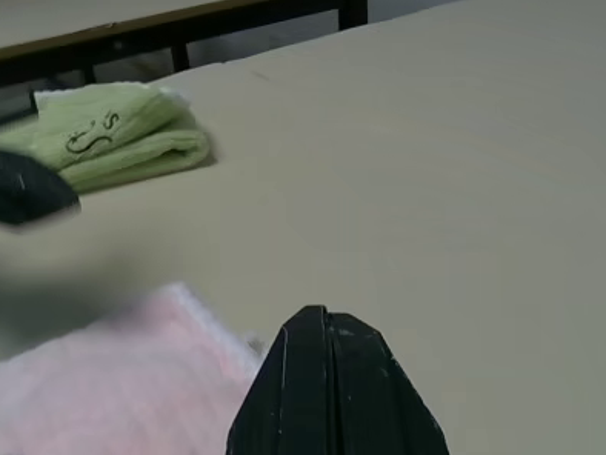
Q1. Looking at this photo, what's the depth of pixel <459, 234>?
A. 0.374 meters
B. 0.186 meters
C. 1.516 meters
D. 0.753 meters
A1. A

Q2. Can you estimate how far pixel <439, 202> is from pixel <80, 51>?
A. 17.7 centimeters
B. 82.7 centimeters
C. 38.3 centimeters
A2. B

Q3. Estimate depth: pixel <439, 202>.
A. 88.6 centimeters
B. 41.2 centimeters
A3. B

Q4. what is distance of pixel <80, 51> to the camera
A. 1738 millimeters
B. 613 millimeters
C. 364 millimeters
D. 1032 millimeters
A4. D

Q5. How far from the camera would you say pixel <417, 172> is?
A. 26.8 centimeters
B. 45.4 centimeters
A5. B

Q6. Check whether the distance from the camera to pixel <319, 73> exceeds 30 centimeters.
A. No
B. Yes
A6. B

